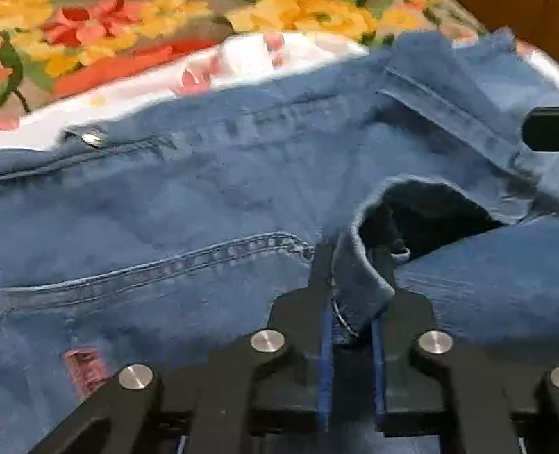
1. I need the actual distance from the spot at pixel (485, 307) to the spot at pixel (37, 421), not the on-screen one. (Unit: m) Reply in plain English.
About 0.156 meters, straight-line.
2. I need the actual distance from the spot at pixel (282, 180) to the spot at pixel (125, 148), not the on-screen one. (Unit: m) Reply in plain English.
About 0.070 meters, straight-line.
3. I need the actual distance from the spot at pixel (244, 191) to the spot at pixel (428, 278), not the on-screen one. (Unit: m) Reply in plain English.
About 0.082 meters, straight-line.
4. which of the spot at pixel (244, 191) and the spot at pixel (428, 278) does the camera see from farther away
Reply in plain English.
The spot at pixel (244, 191) is further.
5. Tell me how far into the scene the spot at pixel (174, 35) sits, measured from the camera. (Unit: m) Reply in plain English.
That's 0.708 meters.
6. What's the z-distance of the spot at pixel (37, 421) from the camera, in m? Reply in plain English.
Approximately 0.119 meters.
